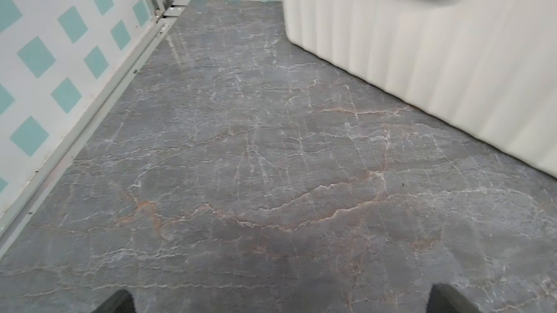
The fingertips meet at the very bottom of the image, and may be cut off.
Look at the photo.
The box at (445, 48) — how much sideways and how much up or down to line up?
Right by 4.4 inches, up by 2.1 inches.
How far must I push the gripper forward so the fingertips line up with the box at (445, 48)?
5.5 inches.
